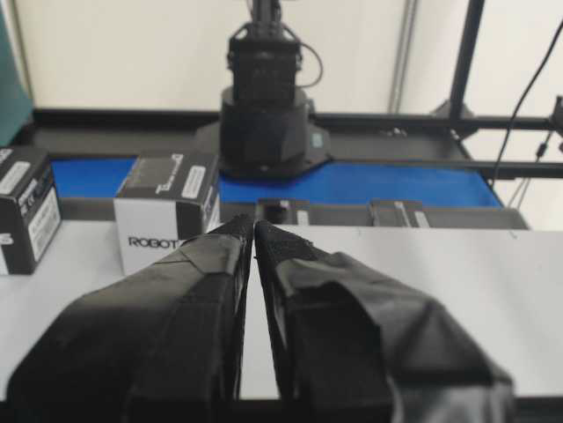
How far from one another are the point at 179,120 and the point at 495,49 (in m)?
1.091

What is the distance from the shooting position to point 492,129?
986 millimetres

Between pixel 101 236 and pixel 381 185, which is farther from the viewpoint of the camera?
pixel 381 185

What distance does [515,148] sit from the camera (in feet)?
5.703

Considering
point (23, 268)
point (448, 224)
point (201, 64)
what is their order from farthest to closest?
point (201, 64), point (448, 224), point (23, 268)

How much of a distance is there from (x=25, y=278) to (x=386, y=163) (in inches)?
23.88

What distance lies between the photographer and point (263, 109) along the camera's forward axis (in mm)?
766

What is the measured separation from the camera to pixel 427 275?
1.119ft

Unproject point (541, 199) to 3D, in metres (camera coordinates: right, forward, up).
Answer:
(0.918, 1.895, 0.028)

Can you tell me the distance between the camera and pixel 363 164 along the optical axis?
2.737 ft

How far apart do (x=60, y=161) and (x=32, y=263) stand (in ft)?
1.702

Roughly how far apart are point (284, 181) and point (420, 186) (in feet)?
0.622

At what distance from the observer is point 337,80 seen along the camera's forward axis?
1701mm

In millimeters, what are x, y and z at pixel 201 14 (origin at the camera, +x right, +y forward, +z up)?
(-190, 1508, 521)

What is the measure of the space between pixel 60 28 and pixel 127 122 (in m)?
0.744

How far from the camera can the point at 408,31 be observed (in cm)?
162.3

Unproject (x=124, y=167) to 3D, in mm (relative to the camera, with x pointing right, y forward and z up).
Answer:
(-209, 798, 57)

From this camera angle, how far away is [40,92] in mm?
1626

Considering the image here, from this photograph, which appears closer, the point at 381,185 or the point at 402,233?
the point at 402,233

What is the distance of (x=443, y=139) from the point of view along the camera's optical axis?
3.069 ft

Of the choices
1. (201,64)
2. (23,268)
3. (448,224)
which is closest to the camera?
(23,268)

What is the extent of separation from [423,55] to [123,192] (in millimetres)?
1524
